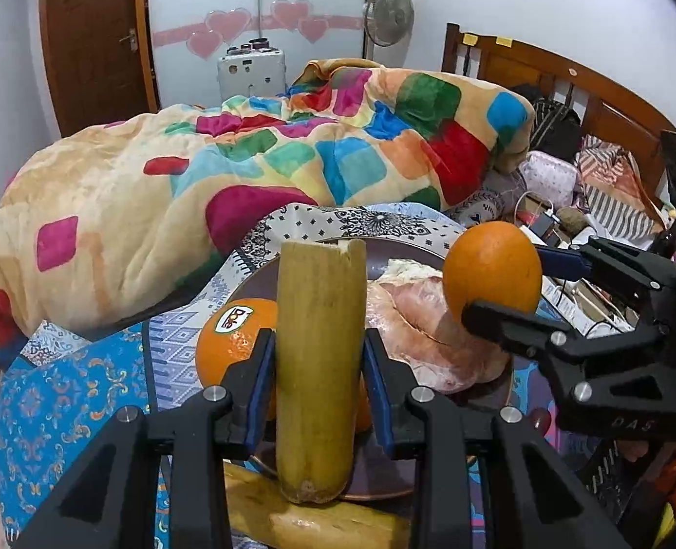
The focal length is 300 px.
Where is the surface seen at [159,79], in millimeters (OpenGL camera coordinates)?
(-1051, 1164, -1266)

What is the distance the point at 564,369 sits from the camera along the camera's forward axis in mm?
82

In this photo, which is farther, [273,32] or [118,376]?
[273,32]

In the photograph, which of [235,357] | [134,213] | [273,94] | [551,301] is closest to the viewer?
[235,357]

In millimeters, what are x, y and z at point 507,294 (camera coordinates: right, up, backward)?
(79, -10, -124)

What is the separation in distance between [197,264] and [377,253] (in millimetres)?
230

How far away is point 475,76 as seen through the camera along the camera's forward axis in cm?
114.5

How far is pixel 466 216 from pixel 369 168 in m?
0.248

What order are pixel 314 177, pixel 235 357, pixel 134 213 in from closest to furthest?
pixel 235 357
pixel 134 213
pixel 314 177

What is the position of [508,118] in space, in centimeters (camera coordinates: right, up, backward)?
(33.8, 29.8, -45.6)

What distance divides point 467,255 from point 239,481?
5.96 inches

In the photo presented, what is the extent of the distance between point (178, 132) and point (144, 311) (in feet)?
1.587

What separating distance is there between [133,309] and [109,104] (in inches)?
92.46

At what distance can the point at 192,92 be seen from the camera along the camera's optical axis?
1.428 metres

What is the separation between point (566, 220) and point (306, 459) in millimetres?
856

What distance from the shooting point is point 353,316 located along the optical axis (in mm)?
102

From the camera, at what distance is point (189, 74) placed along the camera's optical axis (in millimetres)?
1343

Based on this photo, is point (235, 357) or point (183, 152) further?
point (183, 152)

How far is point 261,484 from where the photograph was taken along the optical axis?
110 mm

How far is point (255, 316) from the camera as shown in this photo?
0.451 feet

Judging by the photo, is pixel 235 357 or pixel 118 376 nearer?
pixel 235 357

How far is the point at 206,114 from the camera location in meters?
0.724

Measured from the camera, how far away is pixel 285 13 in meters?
1.316
